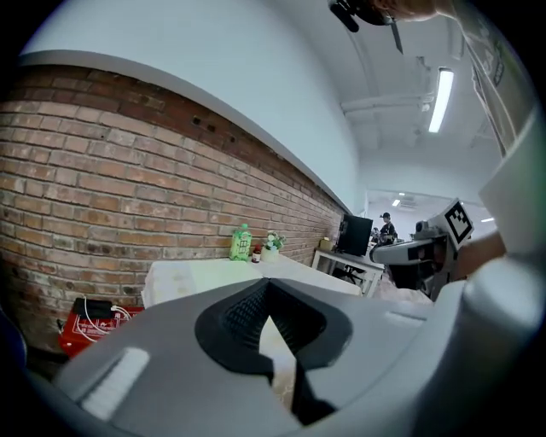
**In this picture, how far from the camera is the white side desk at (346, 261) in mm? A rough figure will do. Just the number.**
1257

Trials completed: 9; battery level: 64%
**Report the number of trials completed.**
9 trials

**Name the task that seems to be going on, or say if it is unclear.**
Unclear, perhaps handling a gripper device

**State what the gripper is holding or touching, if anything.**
The gripper does not appear to be holding anything clearly identifiable.

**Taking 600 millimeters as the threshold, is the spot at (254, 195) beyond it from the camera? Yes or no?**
yes

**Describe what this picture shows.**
A wide-angle view past a grey gripper device shows a brick wall, a white table with a green bottle and a small plant on it, a dark monitor on a desk, and a person in the background.

